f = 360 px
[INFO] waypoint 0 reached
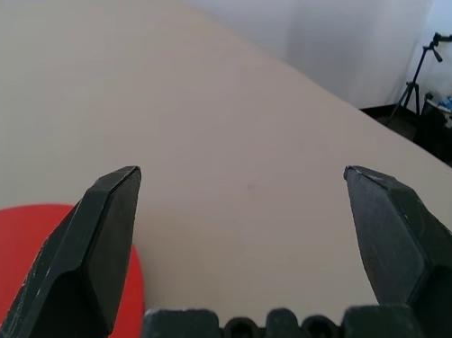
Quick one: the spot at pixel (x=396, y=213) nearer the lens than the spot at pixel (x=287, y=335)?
No.

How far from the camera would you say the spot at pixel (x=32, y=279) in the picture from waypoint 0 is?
7.2 cm.

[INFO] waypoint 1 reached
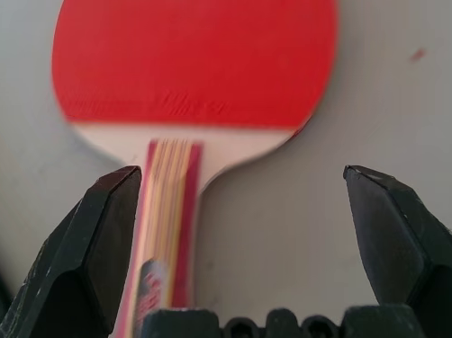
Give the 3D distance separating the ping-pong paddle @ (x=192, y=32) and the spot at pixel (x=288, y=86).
5.3 cm.

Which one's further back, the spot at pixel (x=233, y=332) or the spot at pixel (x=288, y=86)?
The spot at pixel (x=288, y=86).

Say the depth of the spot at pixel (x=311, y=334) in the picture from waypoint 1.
6.5 cm.

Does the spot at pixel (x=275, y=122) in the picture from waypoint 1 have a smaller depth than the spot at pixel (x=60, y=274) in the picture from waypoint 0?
No.

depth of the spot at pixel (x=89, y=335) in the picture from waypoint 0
8.4 cm.

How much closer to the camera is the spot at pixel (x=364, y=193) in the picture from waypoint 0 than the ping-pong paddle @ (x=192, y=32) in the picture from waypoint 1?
5.4 cm.

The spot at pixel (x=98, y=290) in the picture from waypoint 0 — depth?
8.2 cm.

